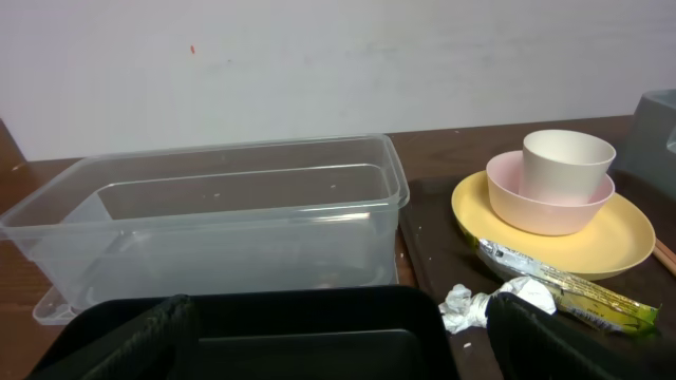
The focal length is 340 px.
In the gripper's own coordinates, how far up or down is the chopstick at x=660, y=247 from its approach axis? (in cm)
down: 11.8 cm
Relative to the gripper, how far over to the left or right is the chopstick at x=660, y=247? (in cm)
right: 30.4 cm
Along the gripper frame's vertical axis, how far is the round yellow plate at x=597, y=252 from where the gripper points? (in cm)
down: 12.1 cm
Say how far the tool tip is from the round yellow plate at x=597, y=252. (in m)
~0.332 m
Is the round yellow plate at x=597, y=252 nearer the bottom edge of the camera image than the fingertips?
no
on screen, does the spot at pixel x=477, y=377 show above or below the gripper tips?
below
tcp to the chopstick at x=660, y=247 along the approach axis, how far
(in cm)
~19.6 cm
